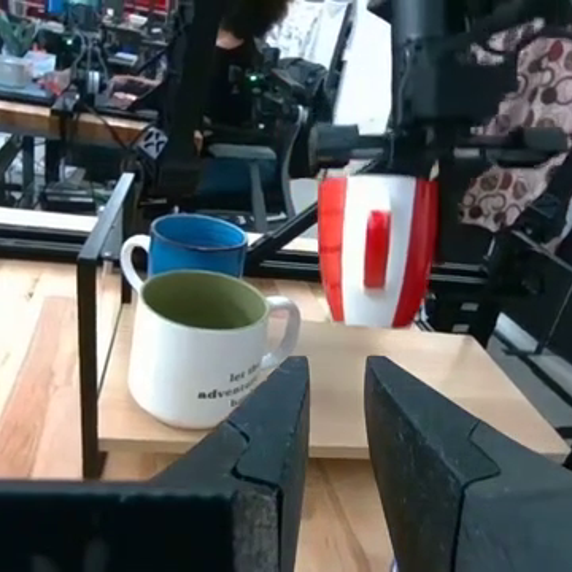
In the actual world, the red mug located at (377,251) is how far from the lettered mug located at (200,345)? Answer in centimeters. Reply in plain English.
Best guess: 13.4 cm.
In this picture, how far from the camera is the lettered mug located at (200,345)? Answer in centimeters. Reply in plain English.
I'd estimate 34.5 cm.
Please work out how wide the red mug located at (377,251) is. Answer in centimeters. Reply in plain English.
I'd estimate 8.1 cm.
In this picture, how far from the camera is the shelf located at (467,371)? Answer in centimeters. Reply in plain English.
54.8 cm or so.
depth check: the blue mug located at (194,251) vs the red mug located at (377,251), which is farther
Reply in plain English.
Farther: the blue mug
